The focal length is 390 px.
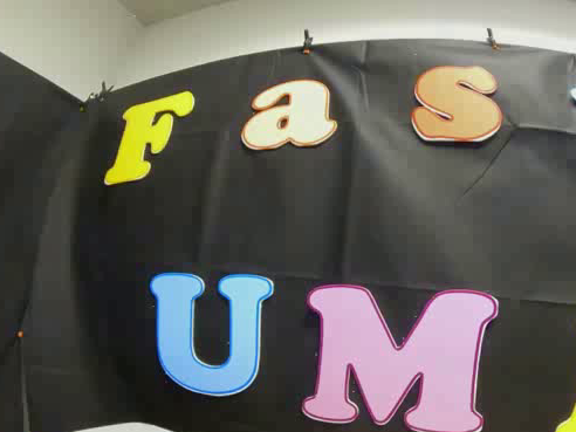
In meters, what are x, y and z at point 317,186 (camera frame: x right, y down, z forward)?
(0.062, -0.071, 0.789)

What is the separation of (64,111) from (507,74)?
134.9 centimetres

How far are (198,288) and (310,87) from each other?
0.628 m

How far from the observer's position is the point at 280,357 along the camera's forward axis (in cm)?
67.8

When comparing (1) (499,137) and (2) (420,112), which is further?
(2) (420,112)

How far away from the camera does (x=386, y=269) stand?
65.1 centimetres

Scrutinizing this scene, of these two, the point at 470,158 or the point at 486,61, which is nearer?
the point at 470,158

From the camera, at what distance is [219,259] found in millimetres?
805

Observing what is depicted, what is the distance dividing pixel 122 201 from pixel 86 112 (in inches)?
21.59

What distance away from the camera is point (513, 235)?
590 millimetres

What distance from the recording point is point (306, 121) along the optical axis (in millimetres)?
877

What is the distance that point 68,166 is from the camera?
1049mm

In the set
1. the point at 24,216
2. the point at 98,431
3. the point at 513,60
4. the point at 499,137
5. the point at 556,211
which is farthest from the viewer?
the point at 24,216

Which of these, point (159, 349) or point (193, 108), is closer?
point (159, 349)

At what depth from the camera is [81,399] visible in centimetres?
80.1

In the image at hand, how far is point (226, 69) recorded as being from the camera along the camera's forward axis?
107.2 centimetres

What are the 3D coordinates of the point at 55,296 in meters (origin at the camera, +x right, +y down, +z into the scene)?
(-0.657, 0.214, 0.885)

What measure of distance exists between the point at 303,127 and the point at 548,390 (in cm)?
80.5

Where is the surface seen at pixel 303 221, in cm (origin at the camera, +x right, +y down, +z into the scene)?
(3.2, 1.3, 76.6)

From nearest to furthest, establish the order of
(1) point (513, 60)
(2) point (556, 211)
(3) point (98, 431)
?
(3) point (98, 431) < (2) point (556, 211) < (1) point (513, 60)

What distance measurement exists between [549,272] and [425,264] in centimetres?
23.2

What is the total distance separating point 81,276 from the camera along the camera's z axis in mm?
941

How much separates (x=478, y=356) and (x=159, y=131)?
1017mm
